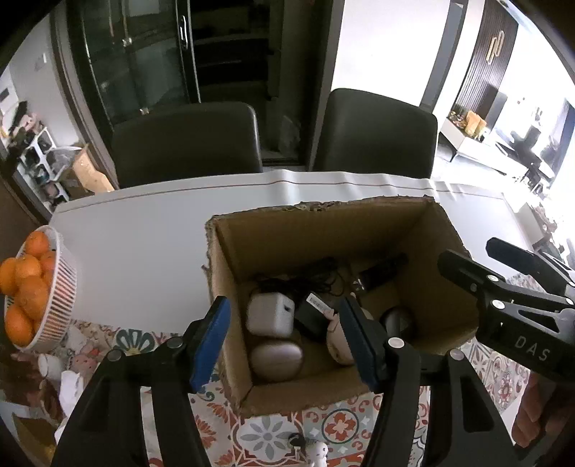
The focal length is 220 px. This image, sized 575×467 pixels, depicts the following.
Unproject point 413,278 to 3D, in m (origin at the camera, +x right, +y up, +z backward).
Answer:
(0.170, -0.045, -0.257)

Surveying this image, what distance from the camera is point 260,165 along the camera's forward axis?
1.457 feet

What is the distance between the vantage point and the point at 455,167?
180.8 centimetres

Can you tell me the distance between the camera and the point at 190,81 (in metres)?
0.882

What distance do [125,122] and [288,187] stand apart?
0.418 meters

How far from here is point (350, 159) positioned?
576 millimetres

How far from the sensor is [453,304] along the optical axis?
184mm

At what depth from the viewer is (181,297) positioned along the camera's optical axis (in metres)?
0.284

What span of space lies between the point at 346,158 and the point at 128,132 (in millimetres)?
571

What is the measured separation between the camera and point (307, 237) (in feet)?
0.703

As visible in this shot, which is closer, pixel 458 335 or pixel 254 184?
pixel 458 335

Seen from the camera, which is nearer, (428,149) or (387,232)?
(387,232)

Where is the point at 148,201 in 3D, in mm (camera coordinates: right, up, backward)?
(-271, 85, -372)

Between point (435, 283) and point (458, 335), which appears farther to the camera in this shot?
point (435, 283)

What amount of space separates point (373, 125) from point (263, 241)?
0.522 m

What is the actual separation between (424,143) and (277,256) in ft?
2.009

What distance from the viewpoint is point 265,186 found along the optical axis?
1.310ft

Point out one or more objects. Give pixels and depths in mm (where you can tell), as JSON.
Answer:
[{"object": "oval pale case", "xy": [277, 361], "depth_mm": 214}, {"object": "open cardboard box", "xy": [446, 287], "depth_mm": 196}, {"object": "white cube adapter", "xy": [270, 316], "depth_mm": 229}, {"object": "small white figurine", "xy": [318, 451]}, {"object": "black charger", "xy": [311, 318], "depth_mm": 239}]
